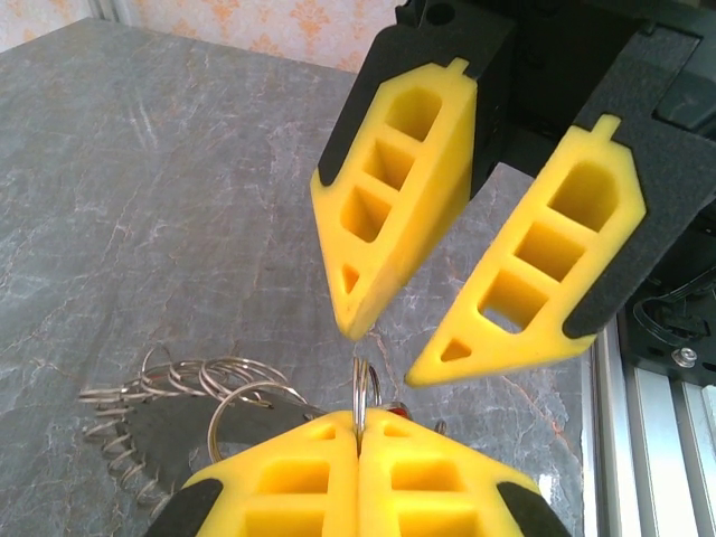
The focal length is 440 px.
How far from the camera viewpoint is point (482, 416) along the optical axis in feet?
0.867

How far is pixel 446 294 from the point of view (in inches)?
12.88

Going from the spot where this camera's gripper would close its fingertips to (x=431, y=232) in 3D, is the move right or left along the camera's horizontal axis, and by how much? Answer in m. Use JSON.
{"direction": "right", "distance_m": 0.020}

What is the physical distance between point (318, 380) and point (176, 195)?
0.718 ft

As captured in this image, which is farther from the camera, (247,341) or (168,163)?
(168,163)

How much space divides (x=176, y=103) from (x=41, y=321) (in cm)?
30.1

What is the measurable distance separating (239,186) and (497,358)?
1.148 ft

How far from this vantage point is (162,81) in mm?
528

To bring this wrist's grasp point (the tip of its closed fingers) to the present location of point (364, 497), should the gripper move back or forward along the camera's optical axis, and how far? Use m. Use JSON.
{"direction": "back", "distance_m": 0.033}

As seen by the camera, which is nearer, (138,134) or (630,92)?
(630,92)

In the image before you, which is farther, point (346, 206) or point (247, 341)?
point (247, 341)

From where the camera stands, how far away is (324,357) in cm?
28.4

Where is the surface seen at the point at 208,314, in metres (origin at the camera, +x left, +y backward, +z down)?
(0.099, -0.301, 0.031)

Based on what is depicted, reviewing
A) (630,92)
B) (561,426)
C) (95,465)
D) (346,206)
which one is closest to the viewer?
(630,92)

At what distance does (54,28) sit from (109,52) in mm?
130

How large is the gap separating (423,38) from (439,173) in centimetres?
3.0

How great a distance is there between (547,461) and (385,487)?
22.8 centimetres

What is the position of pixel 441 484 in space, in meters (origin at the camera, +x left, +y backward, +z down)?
(-0.015, -0.072, 0.036)

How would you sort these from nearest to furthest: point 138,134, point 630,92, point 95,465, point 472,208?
point 630,92
point 95,465
point 472,208
point 138,134

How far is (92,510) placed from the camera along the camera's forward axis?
21.6cm

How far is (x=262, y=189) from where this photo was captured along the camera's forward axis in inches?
15.67

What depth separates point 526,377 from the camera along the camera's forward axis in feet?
0.933

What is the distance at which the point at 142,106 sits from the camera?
0.483m

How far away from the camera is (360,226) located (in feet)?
0.361

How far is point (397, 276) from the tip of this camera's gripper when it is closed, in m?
0.039

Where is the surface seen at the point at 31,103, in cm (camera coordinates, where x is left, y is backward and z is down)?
(34.8, -47.3, -18.0)

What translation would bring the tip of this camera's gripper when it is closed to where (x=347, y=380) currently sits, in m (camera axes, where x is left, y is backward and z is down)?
(0.004, -0.180, 0.035)
